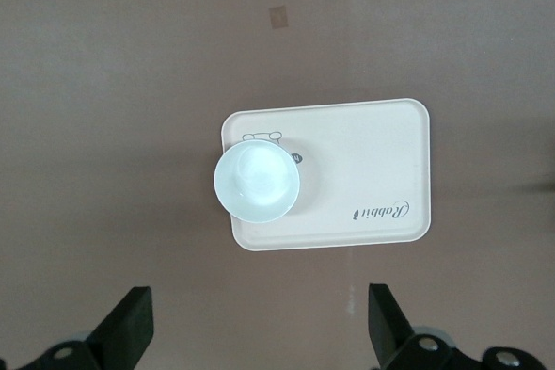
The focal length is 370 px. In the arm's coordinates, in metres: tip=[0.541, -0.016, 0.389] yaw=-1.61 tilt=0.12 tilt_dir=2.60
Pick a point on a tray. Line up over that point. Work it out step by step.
Tray: at (357, 160)
Going straight down, the gripper lands at: (293, 143)
Gap right in the picture ≈ 0.096 m
Gap up in the picture ≈ -0.026 m
Picture right, in the arm's axes = (cos(yaw), sin(yaw)) = (cos(-1.61), sin(-1.61)) = (-0.039, -0.999)
Picture up, in the arm's axes = (-sin(yaw), cos(yaw)) = (0.999, -0.039)
Move = gap right × picture right + gap up × picture up = 0.096 × (-0.039, -0.999) + (-0.026) × (0.999, -0.039) = (-0.030, -0.095) m
Target = tip + move = (0.541, -0.016) + (-0.030, -0.095) = (0.511, -0.111) m
Distance to move = √((-0.030)² + (-0.095)²) = 0.100 m
Lined up already (within 0.02 m)? 0.100 ≥ 0.02, so no
